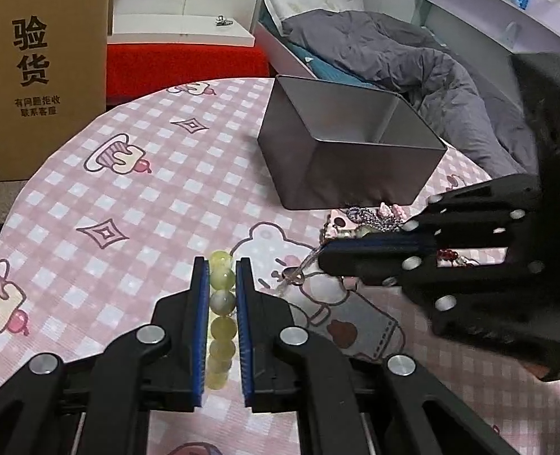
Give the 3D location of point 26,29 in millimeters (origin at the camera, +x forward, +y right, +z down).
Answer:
(634, -665, -521)

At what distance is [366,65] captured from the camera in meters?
1.237

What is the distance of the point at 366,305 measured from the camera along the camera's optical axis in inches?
9.13

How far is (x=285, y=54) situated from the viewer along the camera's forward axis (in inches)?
54.71

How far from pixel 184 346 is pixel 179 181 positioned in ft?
0.639

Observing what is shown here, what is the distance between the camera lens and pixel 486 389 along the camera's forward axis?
0.208 meters

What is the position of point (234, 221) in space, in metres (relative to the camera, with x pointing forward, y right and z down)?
(0.246, -0.032, -0.004)

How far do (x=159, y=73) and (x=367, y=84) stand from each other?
2.789 ft

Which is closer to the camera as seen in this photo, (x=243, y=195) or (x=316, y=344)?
(x=316, y=344)

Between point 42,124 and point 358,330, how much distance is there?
1105mm

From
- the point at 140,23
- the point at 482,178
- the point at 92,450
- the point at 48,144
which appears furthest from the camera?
the point at 140,23

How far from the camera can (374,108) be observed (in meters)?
0.335

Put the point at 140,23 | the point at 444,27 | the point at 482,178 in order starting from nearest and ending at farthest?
the point at 482,178, the point at 140,23, the point at 444,27

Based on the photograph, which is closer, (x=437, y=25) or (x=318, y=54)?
(x=318, y=54)

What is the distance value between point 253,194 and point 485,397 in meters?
0.244

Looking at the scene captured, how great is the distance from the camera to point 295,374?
76mm

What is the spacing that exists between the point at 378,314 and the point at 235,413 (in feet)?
0.386

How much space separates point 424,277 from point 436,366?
11.2 centimetres

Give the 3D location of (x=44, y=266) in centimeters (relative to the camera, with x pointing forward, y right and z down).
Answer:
(17.3, -13.8, 2.8)

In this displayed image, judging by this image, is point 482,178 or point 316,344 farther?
point 482,178

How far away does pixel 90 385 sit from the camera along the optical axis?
6.5 centimetres

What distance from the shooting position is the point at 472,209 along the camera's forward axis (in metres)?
0.174

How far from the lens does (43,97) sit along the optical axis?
816 millimetres
